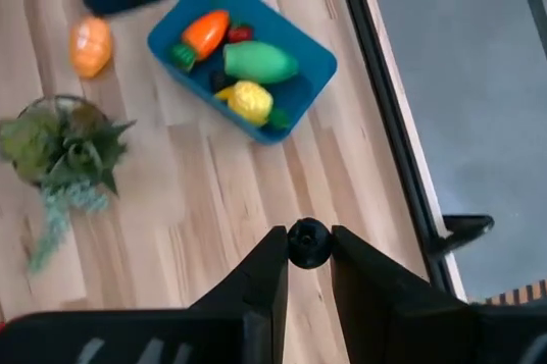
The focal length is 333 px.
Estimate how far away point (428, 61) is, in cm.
143.7
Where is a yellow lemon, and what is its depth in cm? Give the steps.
Pixel: (251, 101)
Edges: (229, 86), (269, 115)
Span in pixels = sqrt((269 - 229)**2 + (115 - 86)**2) = 49 px
Actual span ~ 5.7 cm
Distance = focal length * actual span / span in pixels = 333 * 5.7 / 49 = 38.7 cm
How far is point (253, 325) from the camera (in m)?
0.044
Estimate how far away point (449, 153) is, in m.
1.408
